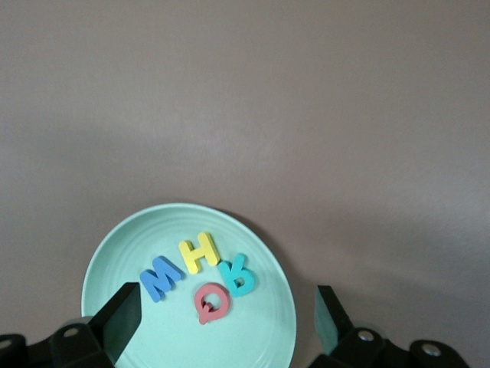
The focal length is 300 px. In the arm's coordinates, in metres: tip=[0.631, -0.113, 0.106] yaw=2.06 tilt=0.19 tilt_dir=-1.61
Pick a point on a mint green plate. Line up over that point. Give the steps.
Mint green plate: at (254, 336)
Going straight down, the gripper lands at: (255, 257)
Gap right in the picture ≈ -0.002 m
Gap up in the picture ≈ -0.072 m
Picture right, in the arm's axes = (cos(yaw), sin(yaw)) = (cos(2.06), sin(2.06)) = (-0.470, 0.883)
Picture up, in the arm's axes = (-sin(yaw), cos(yaw)) = (-0.883, -0.470)
Move = gap right * picture right + gap up * picture up = -0.002 * (-0.470, 0.883) + (-0.072) * (-0.883, -0.470) = (0.065, 0.032) m
New position = tip + move = (0.631, -0.113) + (0.065, 0.032) = (0.696, -0.081) m
Length of the move = sqrt(0.065^2 + 0.032^2) = 0.072 m
Lined up before the move (within 0.02 m)? 0.072 >= 0.02, so no
